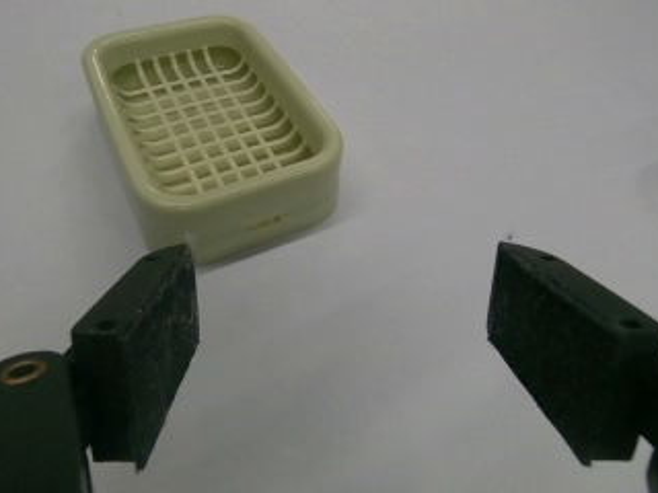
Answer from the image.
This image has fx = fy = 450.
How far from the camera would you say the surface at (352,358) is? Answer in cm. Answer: Approximately 15.9 cm.
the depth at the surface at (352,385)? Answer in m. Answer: Estimated at 0.153 m.
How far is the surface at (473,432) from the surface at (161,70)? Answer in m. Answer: It's about 0.213 m.
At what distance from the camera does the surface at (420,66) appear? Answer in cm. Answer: That's 27.7 cm.
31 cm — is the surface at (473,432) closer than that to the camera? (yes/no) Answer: yes
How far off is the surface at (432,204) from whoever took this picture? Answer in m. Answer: Maybe 0.209 m.
